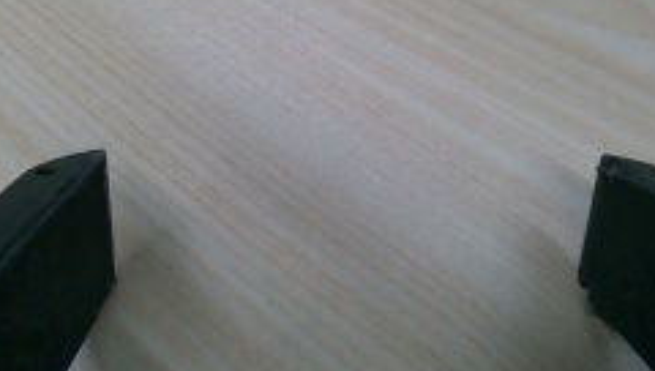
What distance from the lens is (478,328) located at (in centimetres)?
10.0

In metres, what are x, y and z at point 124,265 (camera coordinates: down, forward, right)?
(0.014, 0.101, -0.035)

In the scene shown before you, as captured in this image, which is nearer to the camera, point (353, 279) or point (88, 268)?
point (88, 268)

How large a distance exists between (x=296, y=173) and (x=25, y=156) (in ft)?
0.17

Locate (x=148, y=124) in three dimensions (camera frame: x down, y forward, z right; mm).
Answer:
(-12, 112, -35)

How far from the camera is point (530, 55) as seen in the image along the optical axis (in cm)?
12.5

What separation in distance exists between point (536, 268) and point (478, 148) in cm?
2.4

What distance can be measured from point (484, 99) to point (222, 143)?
0.05m

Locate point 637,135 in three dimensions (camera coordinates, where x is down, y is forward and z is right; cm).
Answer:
(-1.0, 11.8, 6.0)

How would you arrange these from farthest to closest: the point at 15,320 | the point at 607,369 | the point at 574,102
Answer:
1. the point at 574,102
2. the point at 607,369
3. the point at 15,320

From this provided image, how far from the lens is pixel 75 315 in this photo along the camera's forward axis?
0.07m

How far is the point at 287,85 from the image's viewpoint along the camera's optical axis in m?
0.12

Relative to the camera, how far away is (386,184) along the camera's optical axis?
0.11 meters

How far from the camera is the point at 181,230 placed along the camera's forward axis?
0.340 ft

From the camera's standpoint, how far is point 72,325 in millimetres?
73

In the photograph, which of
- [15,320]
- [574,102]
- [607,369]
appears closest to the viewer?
[15,320]

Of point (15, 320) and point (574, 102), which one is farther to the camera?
point (574, 102)

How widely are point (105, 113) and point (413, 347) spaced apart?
7.1cm

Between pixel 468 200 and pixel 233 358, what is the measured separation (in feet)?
0.16

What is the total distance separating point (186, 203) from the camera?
0.11 meters

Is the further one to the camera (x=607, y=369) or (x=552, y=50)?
(x=552, y=50)

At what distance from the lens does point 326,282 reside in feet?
0.33

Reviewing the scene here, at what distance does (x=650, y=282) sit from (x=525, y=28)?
0.222ft
